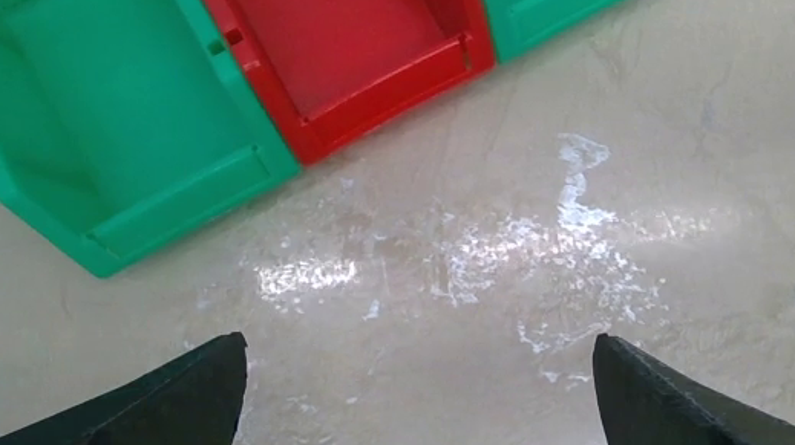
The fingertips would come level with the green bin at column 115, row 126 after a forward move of 19.9 centimeters.
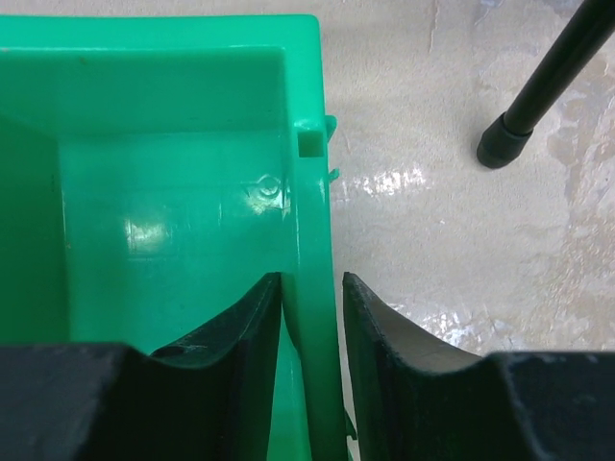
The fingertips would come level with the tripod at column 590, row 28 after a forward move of 4.1 centimeters.
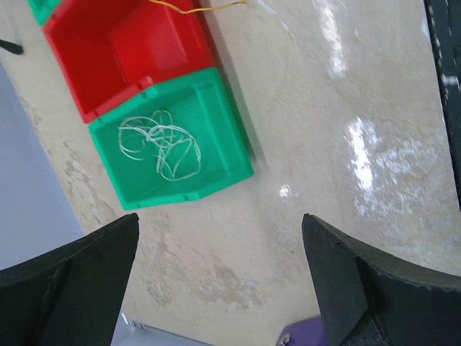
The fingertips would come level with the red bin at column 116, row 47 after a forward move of 30.2 centimeters.
